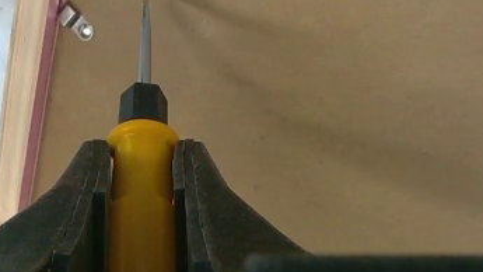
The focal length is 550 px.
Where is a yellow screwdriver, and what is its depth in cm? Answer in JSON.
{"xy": [142, 233], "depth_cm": 11.3}
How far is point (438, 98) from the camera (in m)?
0.171
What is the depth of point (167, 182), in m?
0.129
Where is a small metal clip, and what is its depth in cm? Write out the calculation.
Position in the image: (73, 17)
Opposite edges: (62, 10), (91, 38)
Span in pixels = sqrt((91 - 62)**2 + (38 - 10)**2) = 40 px
True span ~ 1.6 cm
Distance = focal length * true span / span in pixels = 550 * 1.6 / 40 = 22.0 cm
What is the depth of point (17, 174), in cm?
24.1
